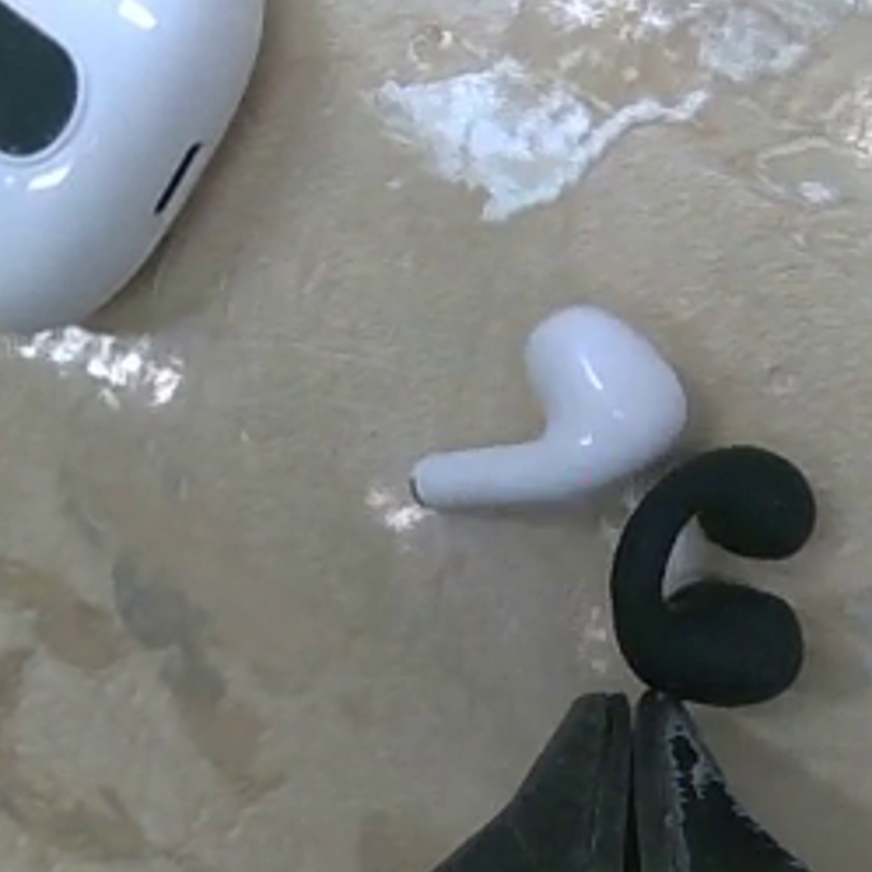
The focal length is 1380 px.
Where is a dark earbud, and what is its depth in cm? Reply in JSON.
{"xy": [716, 646], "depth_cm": 14.4}
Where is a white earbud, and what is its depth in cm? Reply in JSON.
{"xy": [614, 404], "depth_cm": 14.0}
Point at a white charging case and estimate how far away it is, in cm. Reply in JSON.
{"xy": [8, 36], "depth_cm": 13.2}
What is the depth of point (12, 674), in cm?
16.7
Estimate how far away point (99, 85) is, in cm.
13.3
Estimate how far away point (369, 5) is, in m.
0.15
